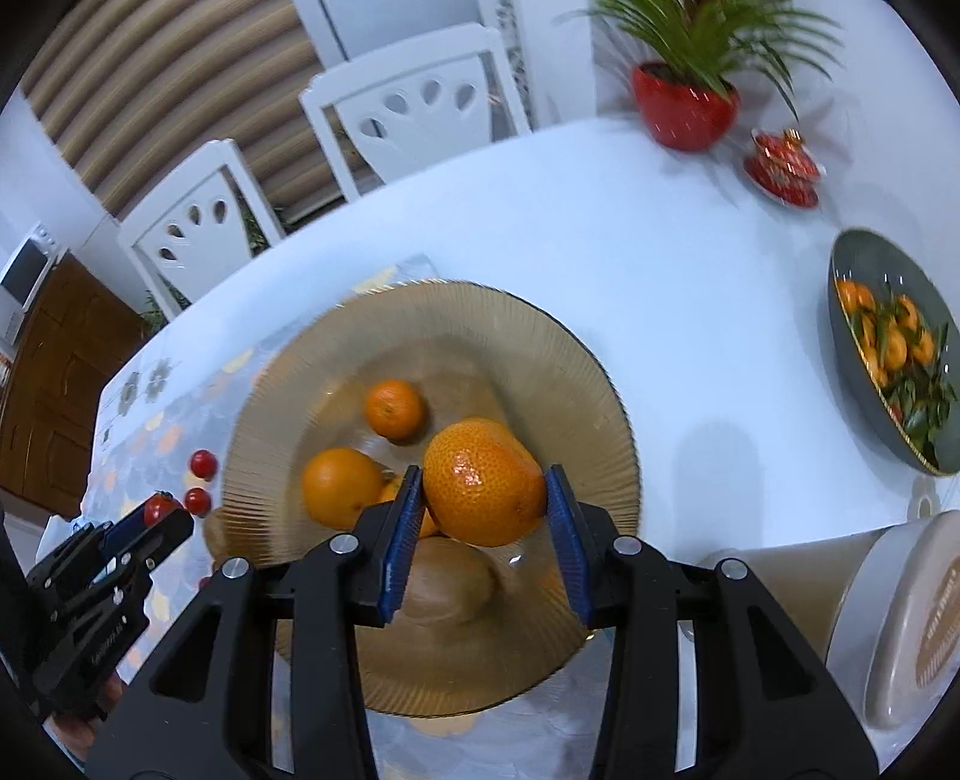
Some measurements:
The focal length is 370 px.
**Question:** Consider two claims. First: the large orange located at (485, 488) is farther from the lens than the red fruit located at (201, 461). Second: the red fruit located at (201, 461) is farther from the lens than the large orange located at (485, 488). Which one is correct, the first claim or the second claim?
**Answer:** the second claim

**Question:** To crop this photo so the red fruit located at (201, 461) stays in but the large orange located at (485, 488) is cut off, which side should I trim from, left or right?
**Answer:** right

**Question:** If I tell someone to run a cable straight from the camera to one object, which needs more cable, the red fruit located at (201, 461) or the large orange located at (485, 488)?
**Answer:** the red fruit

**Question:** On the horizontal interval spanning the centers of the large orange located at (485, 488) and the red fruit located at (201, 461), which end, right or left, is the large orange located at (485, 488) at?
**Answer:** right

